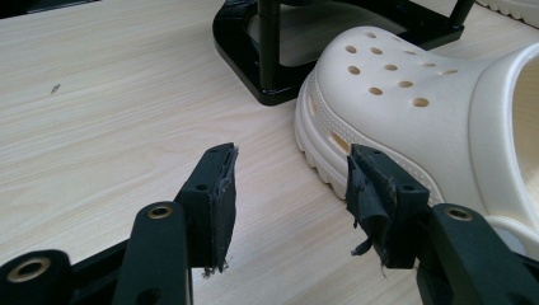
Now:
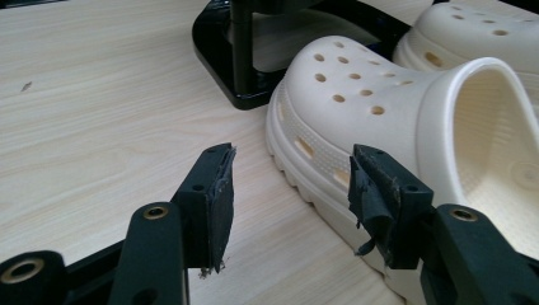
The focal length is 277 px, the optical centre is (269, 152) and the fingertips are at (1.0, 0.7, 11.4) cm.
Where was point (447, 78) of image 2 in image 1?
[503, 65]
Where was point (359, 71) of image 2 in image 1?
[395, 62]
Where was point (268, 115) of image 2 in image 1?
[298, 110]
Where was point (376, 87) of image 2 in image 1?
[416, 77]
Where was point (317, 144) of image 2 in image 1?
[353, 139]
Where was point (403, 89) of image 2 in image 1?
[448, 79]
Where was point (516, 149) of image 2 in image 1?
out of view
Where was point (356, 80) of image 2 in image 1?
[393, 71]
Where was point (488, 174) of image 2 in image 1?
out of view
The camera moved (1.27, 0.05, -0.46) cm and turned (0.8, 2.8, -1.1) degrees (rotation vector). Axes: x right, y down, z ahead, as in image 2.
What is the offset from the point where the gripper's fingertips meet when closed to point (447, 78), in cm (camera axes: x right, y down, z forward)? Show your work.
Match in image 1: (503, 65)
Lens distortion: small
Corrected for the turn = (503, 65) rotated by (-0.8, -2.8, 1.1) degrees = (481, 77)
Shift in x = 481 - 447 = 34 px
Pixels from centre = 481 - 269 = 212 px
Depth = (focal length * move right - pixels from centre * move ahead) / shift = (277 * 1.27 - 212 * (-0.46)) / 34 = (351.79 - (-97.52)) / 34 = 449.31 / 34 = 13.2 cm
Right of the camera = (x - centre x) * depth / focal length = (447 - 269) * 13.2 / 277 = 8.5 cm
Down from the camera = (y - centre y) * depth / focal length = (78 - 152) * 13.2 / 277 = -3.5 cm
From the fingertips = (right, down, depth) - fingertips = (8.5, -3.5, 13.2) - (1.0, 0.7, 11.4) = (7.5, -4.2, 1.8) cm
Between the fingers? no
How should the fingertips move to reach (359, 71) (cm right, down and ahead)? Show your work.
Match in image 1: (395, 62)
Lens distortion: small
Corrected for the turn = (395, 62) rotated by (-0.8, -2.8, 1.1) degrees = (380, 70)
Shift in x = 380 - 359 = 21 px
Pixels from centre = 380 - 269 = 111 px
Depth = (focal length * move right - pixels from centre * move ahead) / shift = (277 * 1.27 - 111 * (-0.46)) / 21 = (351.79 - (-51.06)) / 21 = 402.85 / 21 = 19.2 cm
Right of the camera = (x - centre x) * depth / focal length = (359 - 269) * 19.2 / 277 = 6.2 cm
Down from the camera = (y - centre y) * depth / focal length = (71 - 152) * 19.2 / 277 = -5.6 cm
From the fingertips = (right, down, depth) - fingertips = (6.2, -5.6, 19.2) - (1.0, 0.7, 11.4) = (5.2, -6.3, 7.8) cm
Between the fingers? no
